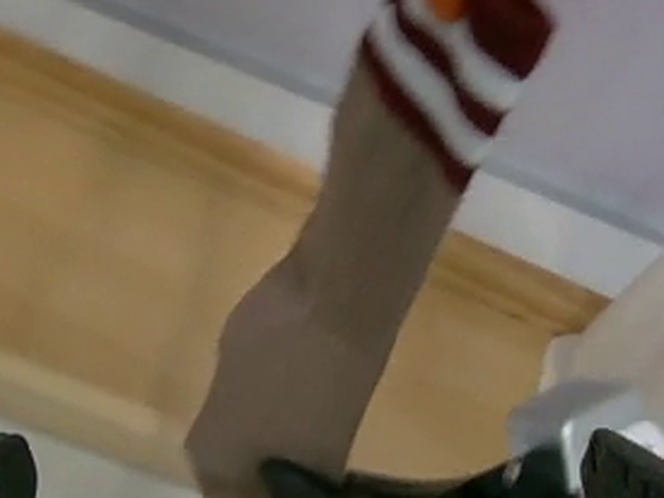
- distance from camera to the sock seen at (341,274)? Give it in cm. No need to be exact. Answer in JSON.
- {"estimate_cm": 35}
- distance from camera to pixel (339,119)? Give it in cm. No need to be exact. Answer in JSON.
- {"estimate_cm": 33}
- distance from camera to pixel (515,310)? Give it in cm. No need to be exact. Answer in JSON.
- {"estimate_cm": 72}
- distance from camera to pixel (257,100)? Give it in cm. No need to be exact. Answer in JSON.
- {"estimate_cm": 76}
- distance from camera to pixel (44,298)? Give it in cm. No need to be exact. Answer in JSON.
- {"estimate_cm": 58}
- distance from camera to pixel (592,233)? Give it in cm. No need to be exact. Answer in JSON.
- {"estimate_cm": 82}
